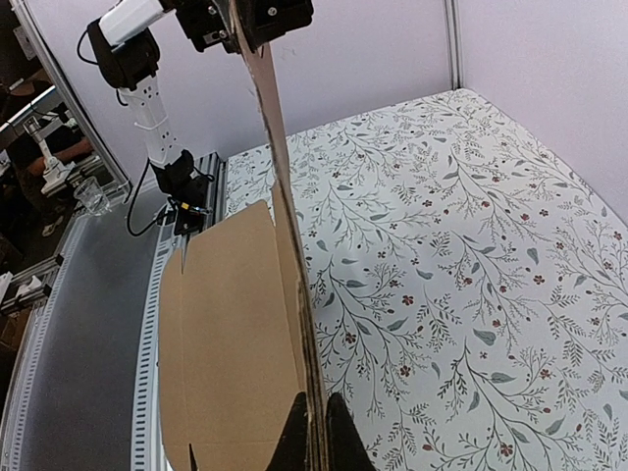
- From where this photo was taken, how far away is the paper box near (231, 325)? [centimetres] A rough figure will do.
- about 45 centimetres
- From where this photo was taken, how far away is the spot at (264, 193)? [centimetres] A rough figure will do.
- about 71 centimetres
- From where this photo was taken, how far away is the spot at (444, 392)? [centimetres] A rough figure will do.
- about 35 centimetres
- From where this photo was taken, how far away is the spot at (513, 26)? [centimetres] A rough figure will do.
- about 53 centimetres
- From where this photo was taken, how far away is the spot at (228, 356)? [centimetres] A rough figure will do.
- about 43 centimetres
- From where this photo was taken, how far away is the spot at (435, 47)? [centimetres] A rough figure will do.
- about 79 centimetres
